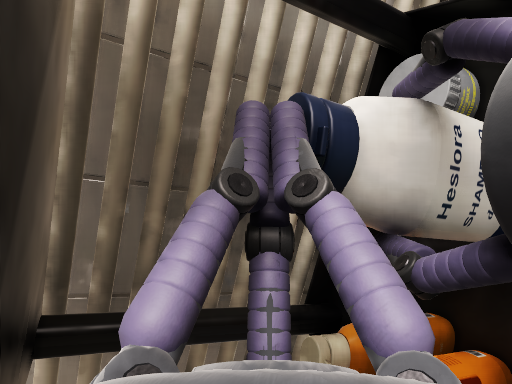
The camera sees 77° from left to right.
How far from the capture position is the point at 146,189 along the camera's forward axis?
38.9 cm

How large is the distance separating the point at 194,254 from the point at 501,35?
0.116 m

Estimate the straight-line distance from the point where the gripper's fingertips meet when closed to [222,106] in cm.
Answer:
19.1

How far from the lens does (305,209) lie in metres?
0.088

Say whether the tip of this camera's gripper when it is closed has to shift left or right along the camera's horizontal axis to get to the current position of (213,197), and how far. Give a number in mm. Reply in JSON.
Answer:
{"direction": "left", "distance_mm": 17}

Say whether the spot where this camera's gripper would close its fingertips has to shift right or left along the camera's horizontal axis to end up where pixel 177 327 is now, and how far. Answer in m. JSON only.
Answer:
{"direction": "left", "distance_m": 0.021}

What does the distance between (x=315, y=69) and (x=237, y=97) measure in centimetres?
11.9

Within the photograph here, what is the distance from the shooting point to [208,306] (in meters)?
0.362

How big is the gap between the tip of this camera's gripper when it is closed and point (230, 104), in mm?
289

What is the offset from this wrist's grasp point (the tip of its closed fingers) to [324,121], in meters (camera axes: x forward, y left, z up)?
(0.002, -0.022, 0.006)

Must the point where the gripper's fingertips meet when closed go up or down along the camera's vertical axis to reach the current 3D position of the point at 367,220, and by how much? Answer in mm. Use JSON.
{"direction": "down", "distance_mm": 36}

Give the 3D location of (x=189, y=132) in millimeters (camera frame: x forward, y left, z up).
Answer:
(391, 81, 73)

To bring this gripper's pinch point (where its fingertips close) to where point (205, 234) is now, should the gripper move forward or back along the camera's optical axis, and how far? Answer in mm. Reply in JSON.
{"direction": "back", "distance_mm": 51}

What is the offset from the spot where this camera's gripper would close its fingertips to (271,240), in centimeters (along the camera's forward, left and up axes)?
(-2.1, 0.0, -3.8)

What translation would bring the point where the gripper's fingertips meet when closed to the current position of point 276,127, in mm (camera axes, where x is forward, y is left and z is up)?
(-10, -2, 2)

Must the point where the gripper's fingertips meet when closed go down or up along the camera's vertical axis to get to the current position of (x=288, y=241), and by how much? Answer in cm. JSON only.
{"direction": "down", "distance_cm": 3.9}

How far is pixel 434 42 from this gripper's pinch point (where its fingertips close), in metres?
0.077

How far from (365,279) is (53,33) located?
17.7cm

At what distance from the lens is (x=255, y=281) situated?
104 mm

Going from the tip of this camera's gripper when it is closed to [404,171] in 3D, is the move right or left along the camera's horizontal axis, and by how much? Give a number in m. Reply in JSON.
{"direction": "right", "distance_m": 0.062}
